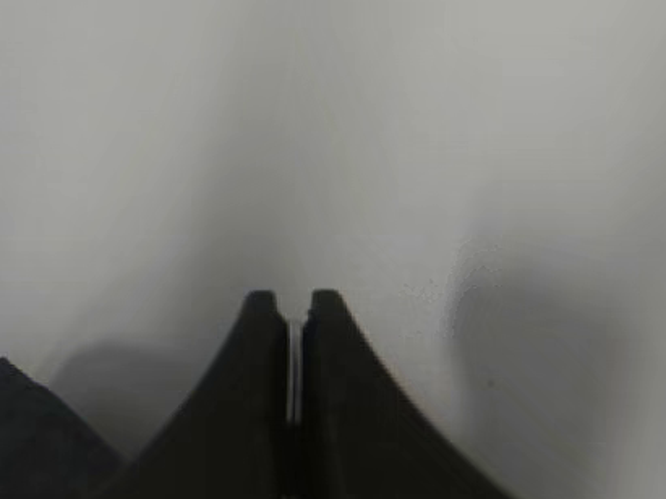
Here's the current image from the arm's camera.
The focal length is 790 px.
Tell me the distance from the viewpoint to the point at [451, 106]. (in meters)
The camera is 0.193 m from the point at [451, 106].
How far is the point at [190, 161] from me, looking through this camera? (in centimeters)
21.5 cm.
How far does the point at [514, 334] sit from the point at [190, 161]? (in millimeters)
I'd say 96 mm.
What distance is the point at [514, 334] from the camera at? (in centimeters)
It's about 18.4 cm away.
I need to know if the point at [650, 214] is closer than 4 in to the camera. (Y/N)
N
